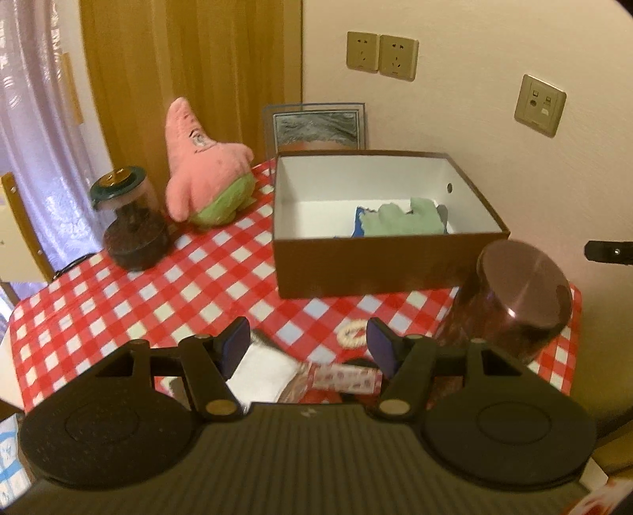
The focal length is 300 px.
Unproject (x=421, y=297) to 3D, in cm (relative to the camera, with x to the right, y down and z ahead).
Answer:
(16.8, 6.9, 43.0)

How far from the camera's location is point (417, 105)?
527 millimetres

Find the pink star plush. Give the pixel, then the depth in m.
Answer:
(202, 170), 0.464 m

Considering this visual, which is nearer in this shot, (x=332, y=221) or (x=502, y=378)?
(x=502, y=378)

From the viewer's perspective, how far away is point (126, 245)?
0.42 m

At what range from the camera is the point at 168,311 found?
406 mm

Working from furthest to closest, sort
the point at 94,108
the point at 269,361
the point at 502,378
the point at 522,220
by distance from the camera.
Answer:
the point at 522,220, the point at 94,108, the point at 269,361, the point at 502,378

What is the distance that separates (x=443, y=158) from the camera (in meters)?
0.53

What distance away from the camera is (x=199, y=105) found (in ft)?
1.69

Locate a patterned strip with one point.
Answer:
(344, 380)

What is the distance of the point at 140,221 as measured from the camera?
42.8 cm

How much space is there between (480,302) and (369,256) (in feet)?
0.58

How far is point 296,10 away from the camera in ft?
1.75

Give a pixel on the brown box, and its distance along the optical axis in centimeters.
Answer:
(380,262), 38.0 centimeters

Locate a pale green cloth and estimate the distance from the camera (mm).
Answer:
[404,222], 478 mm

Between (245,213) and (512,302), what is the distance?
48.9 cm

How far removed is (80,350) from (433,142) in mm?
746

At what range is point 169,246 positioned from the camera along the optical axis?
504 millimetres

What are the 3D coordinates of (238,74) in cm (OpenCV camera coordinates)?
(-15.5, -38.2, 54.0)

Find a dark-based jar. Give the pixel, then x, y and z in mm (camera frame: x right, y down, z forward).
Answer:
(131, 222), at (-291, -49, 416)

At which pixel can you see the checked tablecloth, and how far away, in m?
(119,317), 0.389 m

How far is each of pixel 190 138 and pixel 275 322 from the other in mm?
353
